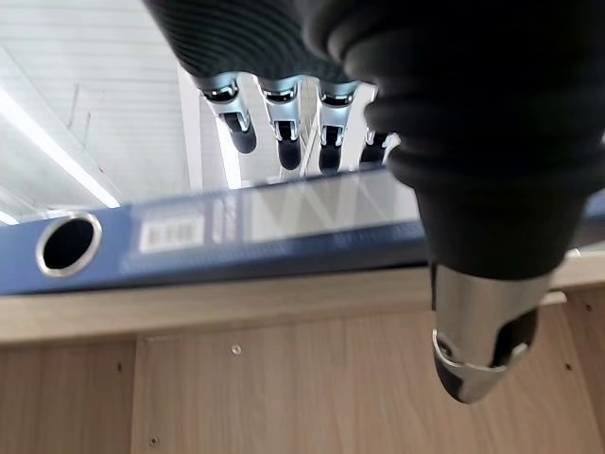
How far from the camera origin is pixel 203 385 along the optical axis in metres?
0.369

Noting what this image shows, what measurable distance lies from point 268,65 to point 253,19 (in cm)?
2.0

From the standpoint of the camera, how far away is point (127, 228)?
121 mm

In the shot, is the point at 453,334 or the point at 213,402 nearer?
the point at 453,334

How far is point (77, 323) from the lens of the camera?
12.1 centimetres

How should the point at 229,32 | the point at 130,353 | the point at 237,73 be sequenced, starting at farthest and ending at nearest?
the point at 130,353, the point at 237,73, the point at 229,32

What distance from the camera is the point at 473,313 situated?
2.76 inches

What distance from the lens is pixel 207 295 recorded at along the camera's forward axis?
0.402ft

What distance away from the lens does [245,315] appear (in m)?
0.121

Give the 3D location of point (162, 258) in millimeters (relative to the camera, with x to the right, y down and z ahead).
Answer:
(-58, 6, 116)

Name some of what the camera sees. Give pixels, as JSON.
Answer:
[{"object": "pale label", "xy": [170, 233]}]

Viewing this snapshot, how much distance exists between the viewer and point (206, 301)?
0.400 ft

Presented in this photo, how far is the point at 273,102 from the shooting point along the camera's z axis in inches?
5.36

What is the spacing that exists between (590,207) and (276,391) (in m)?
0.352

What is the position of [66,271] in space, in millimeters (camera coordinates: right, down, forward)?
(-99, 12, 121)

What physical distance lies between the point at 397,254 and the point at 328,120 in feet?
0.268

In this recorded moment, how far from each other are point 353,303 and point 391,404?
308 millimetres

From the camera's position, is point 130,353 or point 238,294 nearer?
point 238,294
